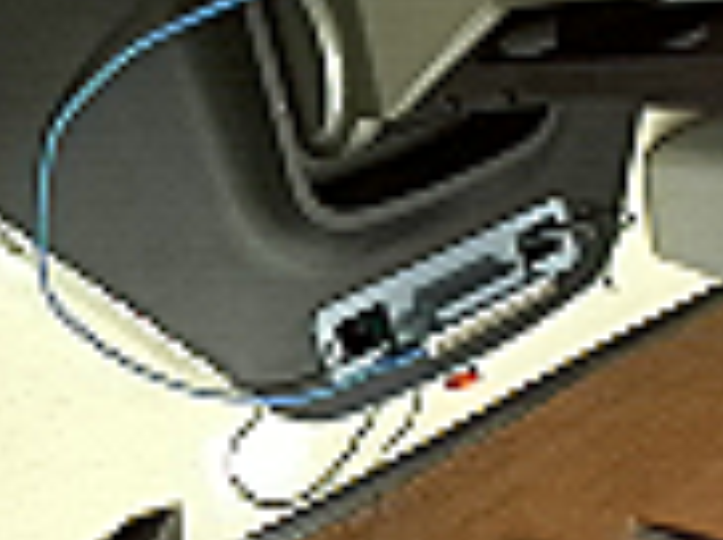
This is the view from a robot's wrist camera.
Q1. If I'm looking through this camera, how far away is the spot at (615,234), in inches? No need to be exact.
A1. 23 in

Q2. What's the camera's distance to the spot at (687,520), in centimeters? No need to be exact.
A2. 124 cm

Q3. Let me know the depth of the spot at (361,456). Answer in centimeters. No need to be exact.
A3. 94 cm

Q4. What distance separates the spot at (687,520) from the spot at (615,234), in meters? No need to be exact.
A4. 0.84 m

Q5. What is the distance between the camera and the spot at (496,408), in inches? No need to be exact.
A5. 42 in

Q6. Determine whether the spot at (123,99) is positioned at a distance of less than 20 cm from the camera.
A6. No

